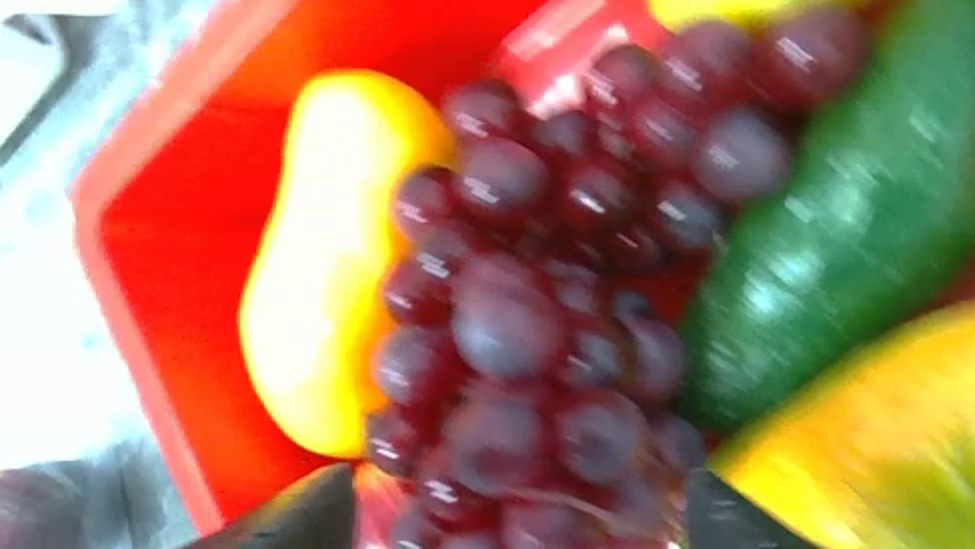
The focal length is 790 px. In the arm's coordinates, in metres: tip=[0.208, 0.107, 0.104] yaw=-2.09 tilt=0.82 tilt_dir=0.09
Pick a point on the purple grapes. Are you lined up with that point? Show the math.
Purple grapes: pixel (539, 369)
Spot straight below the gripper: (538, 478)
Gap right in the picture ≈ -0.005 m
Gap up in the picture ≈ 0.020 m
Picture right, in the arm's axes = (cos(yaw), sin(yaw)) = (cos(-2.09), sin(-2.09)) = (-0.496, -0.868)
Picture up, in the arm's axes = (-sin(yaw), cos(yaw)) = (0.868, -0.496)
Move = gap right · picture right + gap up · picture up = -0.005 · (-0.496, -0.868) + 0.020 · (0.868, -0.496) = (0.020, -0.006) m
New position = tip + move = (0.208, 0.107) + (0.020, -0.006) = (0.228, 0.101) m
Distance to move = √(0.020² + (-0.006)²) = 0.021 m
Lined up (within 0.02 m)? 0.021 ≥ 0.02, so no
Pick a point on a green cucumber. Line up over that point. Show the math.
Green cucumber: pixel (869, 215)
Spot straight below the gripper: (538, 478)
Gap right in the picture ≈ 0.048 m
Gap up in the picture ≈ 0.051 m
Picture right, in the arm's axes = (cos(yaw), sin(yaw)) = (cos(-2.09), sin(-2.09)) = (-0.496, -0.868)
Picture up, in the arm's axes = (-sin(yaw), cos(yaw)) = (0.868, -0.496)
Move = gap right · picture right + gap up · picture up = 0.048 · (-0.496, -0.868) + 0.051 · (0.868, -0.496) = (0.020, -0.067) m
New position = tip + move = (0.208, 0.107) + (0.020, -0.067) = (0.228, 0.040) m
Distance to move = √(0.020² + (-0.067)²) = 0.070 m
Lined up to begin with (within 0.02 m)? 0.070 ≥ 0.02, so no
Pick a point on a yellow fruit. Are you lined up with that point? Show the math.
Yellow fruit: pixel (321, 299)
Spot straight below the gripper: (538, 478)
Gap right in the picture ≈ -0.090 m
Gap up in the picture ≈ 0.027 m
Picture right, in the arm's axes = (cos(yaw), sin(yaw)) = (cos(-2.09), sin(-2.09)) = (-0.496, -0.868)
Picture up, in the arm's axes = (-sin(yaw), cos(yaw)) = (0.868, -0.496)
Move = gap right · picture right + gap up · picture up = -0.090 · (-0.496, -0.868) + 0.027 · (0.868, -0.496) = (0.068, 0.065) m
New position = tip + move = (0.208, 0.107) + (0.068, 0.065) = (0.276, 0.172) m
Distance to move = √(0.068² + 0.065²) = 0.094 m
Lined up (within 0.02 m)? 0.094 ≥ 0.02, so no
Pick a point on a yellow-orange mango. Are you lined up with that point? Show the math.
Yellow-orange mango: pixel (951, 459)
Spot straight below the gripper: (538, 478)
Gap right in the picture ≈ 0.070 m
Gap up in the picture ≈ 0.008 m
Picture right, in the arm's axes = (cos(yaw), sin(yaw)) = (cos(-2.09), sin(-2.09)) = (-0.496, -0.868)
Picture up, in the arm's axes = (-sin(yaw), cos(yaw)) = (0.868, -0.496)
Move = gap right · picture right + gap up · picture up = 0.070 · (-0.496, -0.868) + 0.008 · (0.868, -0.496) = (-0.028, -0.065) m
New position = tip + move = (0.208, 0.107) + (-0.028, -0.065) = (0.180, 0.042) m
Distance to move = √((-0.028)² + (-0.065)²) = 0.071 m
Lined up (within 0.02 m)? 0.071 ≥ 0.02, so no
